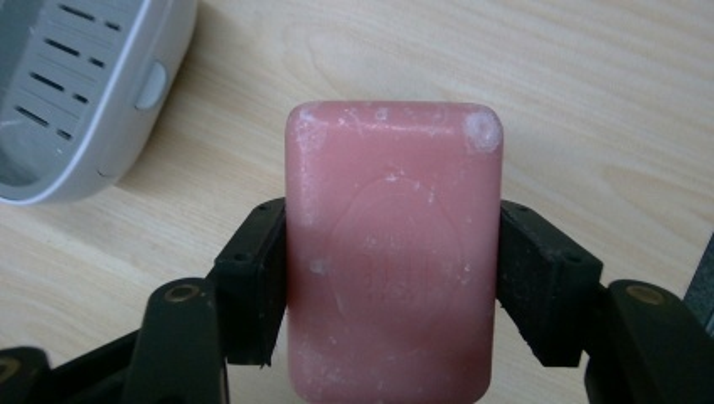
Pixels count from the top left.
Input: For the log: distance between the surface at <251, 187> and the soap near <393, 253>?
Output: roughly 11.7 centimeters
Input: Between the surface at <401, 147> and the surface at <251, 187>, what's closest to the camera?
Output: the surface at <401, 147>
Input: I'd like to know which is nearer the camera: the surface at <657, 313> or the soap near <393, 253>.
Output: the surface at <657, 313>
Input: Which is at a greater distance from the camera, the surface at <499, 371> or the surface at <477, 243>?
Output: the surface at <499, 371>
